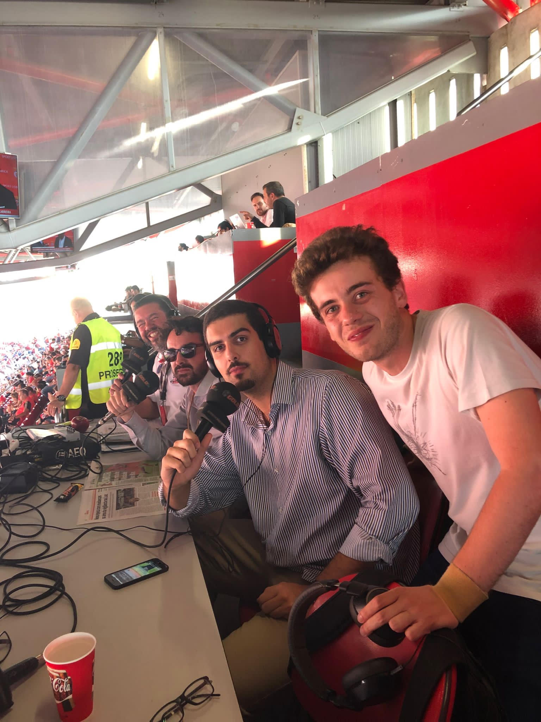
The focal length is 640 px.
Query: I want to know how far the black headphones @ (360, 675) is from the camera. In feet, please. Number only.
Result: 3.1
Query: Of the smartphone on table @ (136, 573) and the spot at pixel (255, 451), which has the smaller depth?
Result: smartphone on table @ (136, 573)
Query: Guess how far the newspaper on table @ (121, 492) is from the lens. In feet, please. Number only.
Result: 5.4
